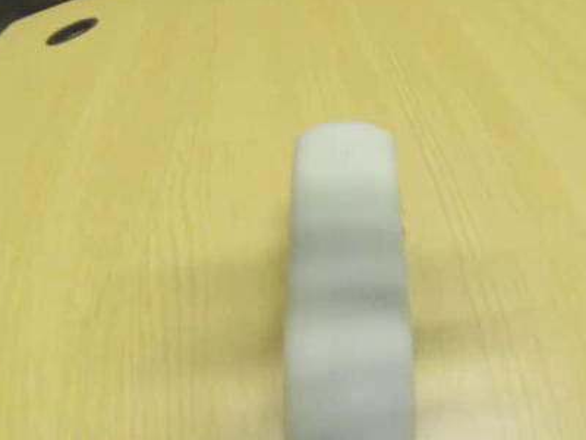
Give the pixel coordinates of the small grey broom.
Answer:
(347, 339)

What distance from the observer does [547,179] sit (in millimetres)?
217

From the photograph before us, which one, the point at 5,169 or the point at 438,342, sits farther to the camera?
the point at 5,169

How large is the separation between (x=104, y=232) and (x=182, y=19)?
0.256 m

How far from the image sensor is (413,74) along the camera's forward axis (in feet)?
0.923

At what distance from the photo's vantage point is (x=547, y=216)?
0.202 meters

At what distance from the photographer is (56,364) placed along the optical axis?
17.4cm

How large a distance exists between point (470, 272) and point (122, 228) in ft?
0.529

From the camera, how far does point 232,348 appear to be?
0.556ft

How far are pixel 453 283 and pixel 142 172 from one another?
16.7 cm

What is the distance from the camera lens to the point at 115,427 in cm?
15.3

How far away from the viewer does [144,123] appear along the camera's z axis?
0.270 meters

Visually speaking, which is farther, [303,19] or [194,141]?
[303,19]

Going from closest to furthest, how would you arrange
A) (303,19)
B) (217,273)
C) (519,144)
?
1. (217,273)
2. (519,144)
3. (303,19)

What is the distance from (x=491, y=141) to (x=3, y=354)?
27.2cm

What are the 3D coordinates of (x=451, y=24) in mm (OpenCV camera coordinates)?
(116, -184, 330)

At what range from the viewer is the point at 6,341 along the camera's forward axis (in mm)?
185

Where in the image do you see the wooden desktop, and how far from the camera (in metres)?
(72, 308), 0.191 metres

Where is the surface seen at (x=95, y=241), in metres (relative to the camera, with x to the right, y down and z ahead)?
(-0.095, 0.007, 0.214)
